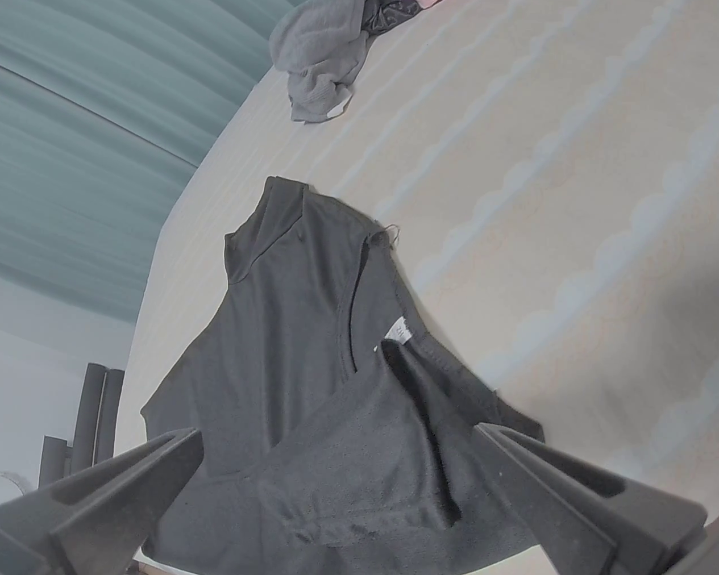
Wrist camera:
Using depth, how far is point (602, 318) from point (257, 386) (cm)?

Point (602, 318) and point (257, 386) sit about 26.9 cm from each other.

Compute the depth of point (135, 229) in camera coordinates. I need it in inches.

The z-distance from the camera to point (135, 229) is 62.1 in.

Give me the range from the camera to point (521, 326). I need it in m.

Point (521, 326) sits 0.145 m from the camera.

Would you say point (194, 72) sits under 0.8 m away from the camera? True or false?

false

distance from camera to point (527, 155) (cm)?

Seen from the camera, point (527, 155) lies at a depth of 17.1 cm.

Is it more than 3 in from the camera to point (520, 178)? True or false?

true

